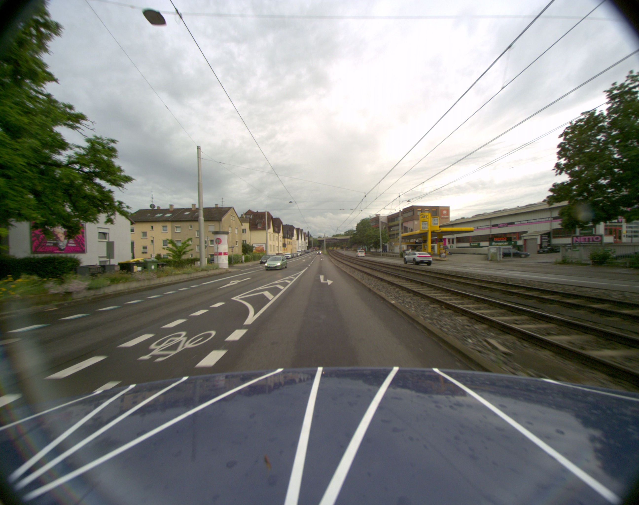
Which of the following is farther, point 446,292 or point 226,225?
point 226,225

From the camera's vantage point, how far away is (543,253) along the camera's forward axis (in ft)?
130

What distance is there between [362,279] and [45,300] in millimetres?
12914

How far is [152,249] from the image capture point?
139 feet

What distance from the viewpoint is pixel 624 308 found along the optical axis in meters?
6.31

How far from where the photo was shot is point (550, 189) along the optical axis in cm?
1677

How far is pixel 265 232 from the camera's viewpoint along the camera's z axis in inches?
2478

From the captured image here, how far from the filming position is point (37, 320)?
683 centimetres

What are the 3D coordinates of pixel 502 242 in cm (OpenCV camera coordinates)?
(2491, -178, 3079)

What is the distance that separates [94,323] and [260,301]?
450cm

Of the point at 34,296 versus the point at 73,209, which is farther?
the point at 73,209

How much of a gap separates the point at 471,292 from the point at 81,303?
1558cm

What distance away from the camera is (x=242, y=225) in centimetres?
5026

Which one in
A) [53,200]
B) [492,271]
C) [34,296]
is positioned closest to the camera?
[34,296]

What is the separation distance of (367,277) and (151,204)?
50.8m

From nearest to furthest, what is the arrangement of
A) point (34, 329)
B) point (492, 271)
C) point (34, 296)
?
point (34, 329) → point (34, 296) → point (492, 271)

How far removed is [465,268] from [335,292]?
1952cm

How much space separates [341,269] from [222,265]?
12.5 metres

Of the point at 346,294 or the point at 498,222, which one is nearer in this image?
the point at 346,294

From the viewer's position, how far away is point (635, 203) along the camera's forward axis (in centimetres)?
1441

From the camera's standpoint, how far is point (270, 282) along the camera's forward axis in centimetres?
1344

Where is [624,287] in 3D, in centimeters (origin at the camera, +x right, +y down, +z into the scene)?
(1423, 151, 1051)

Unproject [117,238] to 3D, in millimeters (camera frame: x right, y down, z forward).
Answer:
(-20485, -1698, 22662)
